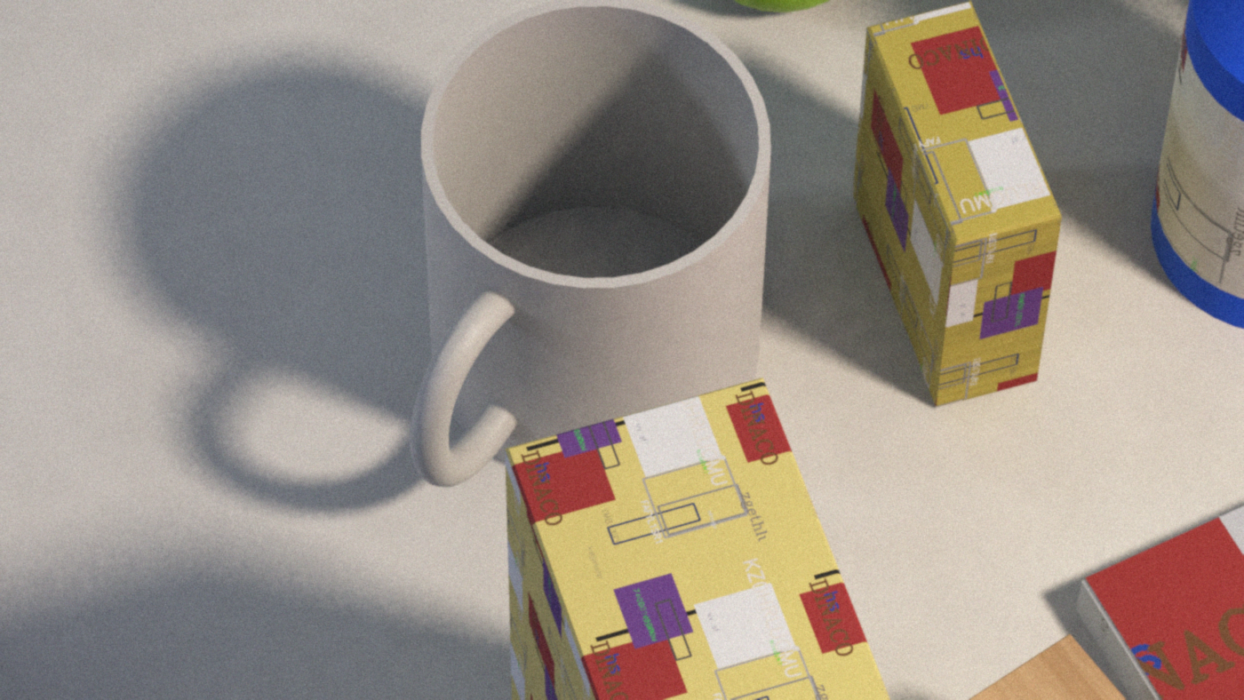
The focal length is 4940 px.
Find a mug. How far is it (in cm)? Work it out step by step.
Position in the image: (586, 194)
Opposite edges: (426, 239), (764, 252)
Size in the image = √((764 − 426)² + (252 − 239)²) = 338 px
True size ≈ 8.8 cm
Distance = focal length × true size ÷ size in the image = 4940 × 8.8 ÷ 338 = 128.6 cm
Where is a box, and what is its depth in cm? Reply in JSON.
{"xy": [954, 203], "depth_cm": 127.3}
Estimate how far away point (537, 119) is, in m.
1.324
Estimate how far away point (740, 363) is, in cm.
131.5
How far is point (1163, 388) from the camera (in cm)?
134.2
